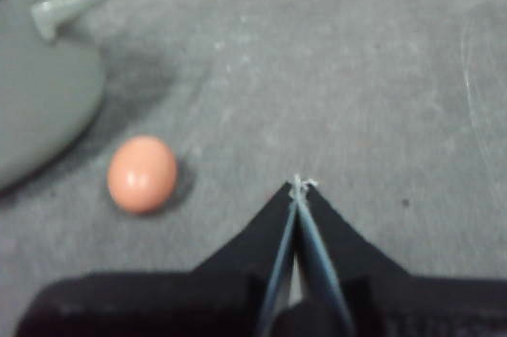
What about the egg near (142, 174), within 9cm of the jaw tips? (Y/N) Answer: N.
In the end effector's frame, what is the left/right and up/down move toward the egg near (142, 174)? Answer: Left: 10.1cm and down: 6.6cm.
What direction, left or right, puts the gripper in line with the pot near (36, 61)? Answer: Left.
